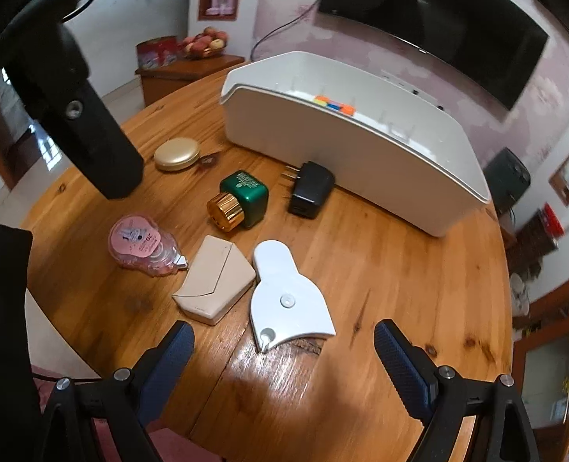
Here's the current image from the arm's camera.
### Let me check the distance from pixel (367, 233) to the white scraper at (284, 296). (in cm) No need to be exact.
Approximately 12cm.

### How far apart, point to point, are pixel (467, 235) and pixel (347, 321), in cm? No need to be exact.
Approximately 23cm.

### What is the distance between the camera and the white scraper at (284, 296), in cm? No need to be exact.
Approximately 16cm.

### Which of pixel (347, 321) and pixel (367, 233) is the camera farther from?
Pixel (367, 233).

